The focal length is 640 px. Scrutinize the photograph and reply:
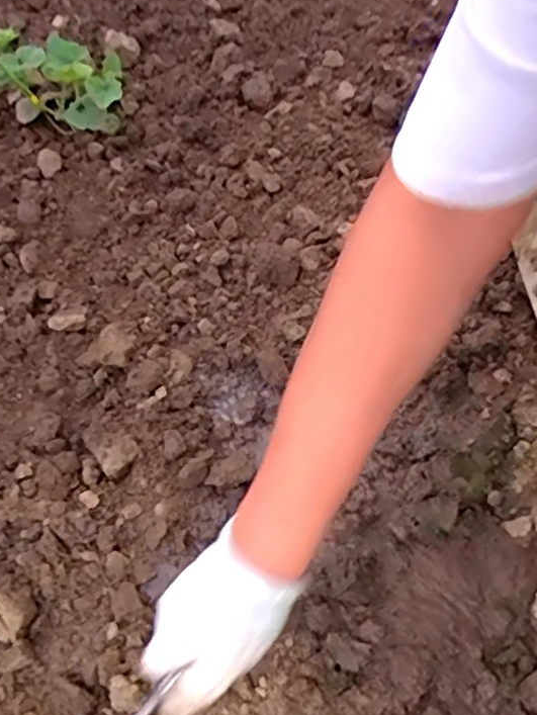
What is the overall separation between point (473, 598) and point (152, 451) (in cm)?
29.3

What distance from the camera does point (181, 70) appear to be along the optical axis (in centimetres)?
86.5

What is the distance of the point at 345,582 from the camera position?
0.50 metres

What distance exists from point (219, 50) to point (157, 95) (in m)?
0.11

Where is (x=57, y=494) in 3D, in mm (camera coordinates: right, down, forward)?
(-189, 122, 567)

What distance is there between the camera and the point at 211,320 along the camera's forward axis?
66.2 centimetres

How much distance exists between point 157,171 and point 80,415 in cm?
31.0

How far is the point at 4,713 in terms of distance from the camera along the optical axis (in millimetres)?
503

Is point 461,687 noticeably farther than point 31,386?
No

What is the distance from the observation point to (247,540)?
377mm

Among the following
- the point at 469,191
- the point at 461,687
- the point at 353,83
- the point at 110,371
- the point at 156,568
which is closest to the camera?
the point at 469,191

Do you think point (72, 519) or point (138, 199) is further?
point (138, 199)

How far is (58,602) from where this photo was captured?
1.726 feet

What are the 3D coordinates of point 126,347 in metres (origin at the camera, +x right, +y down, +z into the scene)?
(-0.139, -0.010, 0.625)

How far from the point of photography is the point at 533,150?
29.8 centimetres

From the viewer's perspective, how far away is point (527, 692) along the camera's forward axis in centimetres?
45.1

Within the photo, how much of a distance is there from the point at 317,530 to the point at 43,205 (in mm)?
539

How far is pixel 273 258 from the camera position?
0.66 metres

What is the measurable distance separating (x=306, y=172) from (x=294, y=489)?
1.590 feet

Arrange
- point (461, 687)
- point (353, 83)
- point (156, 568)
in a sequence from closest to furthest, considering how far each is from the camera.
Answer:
point (461, 687) < point (156, 568) < point (353, 83)

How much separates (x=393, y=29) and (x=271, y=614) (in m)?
0.79

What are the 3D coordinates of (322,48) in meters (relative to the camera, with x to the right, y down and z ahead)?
(0.071, -0.414, 0.859)

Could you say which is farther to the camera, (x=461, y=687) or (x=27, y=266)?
(x=27, y=266)
